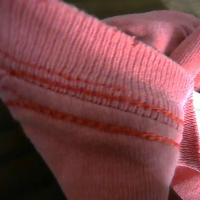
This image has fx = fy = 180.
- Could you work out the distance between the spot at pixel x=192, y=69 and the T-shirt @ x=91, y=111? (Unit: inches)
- 2.1 inches
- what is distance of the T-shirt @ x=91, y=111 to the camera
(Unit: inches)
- 2.5 inches
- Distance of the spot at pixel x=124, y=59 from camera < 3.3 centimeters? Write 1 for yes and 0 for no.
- 0
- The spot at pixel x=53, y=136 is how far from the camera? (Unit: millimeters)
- 68 millimeters
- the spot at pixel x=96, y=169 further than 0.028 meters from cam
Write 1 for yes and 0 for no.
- 1
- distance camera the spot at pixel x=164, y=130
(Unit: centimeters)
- 6.2 centimeters
